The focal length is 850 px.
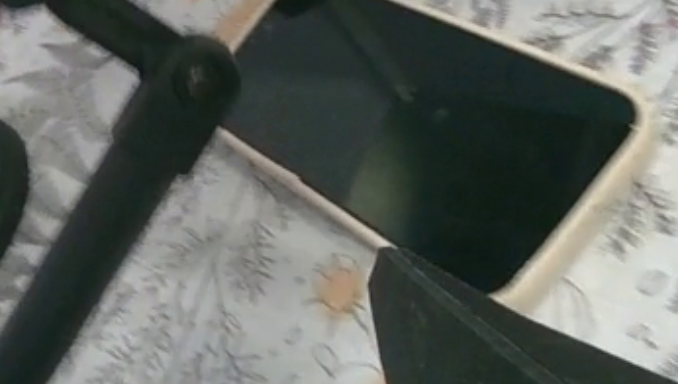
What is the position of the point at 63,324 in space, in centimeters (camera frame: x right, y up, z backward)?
(-6.2, -3.0, -18.5)

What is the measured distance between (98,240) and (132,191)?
1.4 centimetres

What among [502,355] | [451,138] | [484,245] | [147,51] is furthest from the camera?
[451,138]

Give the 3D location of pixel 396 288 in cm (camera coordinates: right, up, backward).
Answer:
(0.8, -1.5, -14.1)

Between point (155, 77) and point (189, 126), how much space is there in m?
0.012

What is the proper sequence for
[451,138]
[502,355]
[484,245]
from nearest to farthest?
[502,355]
[484,245]
[451,138]

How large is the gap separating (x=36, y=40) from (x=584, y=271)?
0.964 feet

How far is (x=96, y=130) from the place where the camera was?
35.9 cm

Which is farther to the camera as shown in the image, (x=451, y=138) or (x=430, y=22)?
(x=430, y=22)

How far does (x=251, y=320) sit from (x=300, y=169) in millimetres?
53

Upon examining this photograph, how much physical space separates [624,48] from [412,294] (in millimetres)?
163

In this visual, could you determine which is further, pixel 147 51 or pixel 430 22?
pixel 430 22

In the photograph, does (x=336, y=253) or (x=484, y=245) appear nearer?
(x=484, y=245)

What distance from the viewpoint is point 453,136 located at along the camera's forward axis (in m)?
0.265

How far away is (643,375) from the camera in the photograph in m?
0.102

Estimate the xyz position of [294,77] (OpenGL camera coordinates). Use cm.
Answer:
(-1.7, 4.1, -30.5)

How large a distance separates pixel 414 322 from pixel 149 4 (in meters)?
0.288

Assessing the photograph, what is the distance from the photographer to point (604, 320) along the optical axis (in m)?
0.236

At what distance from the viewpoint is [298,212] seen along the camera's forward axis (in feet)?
0.962

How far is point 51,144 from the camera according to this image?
0.369 meters

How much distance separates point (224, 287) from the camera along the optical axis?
292 mm

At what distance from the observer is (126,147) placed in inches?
6.85

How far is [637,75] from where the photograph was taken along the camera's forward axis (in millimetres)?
263
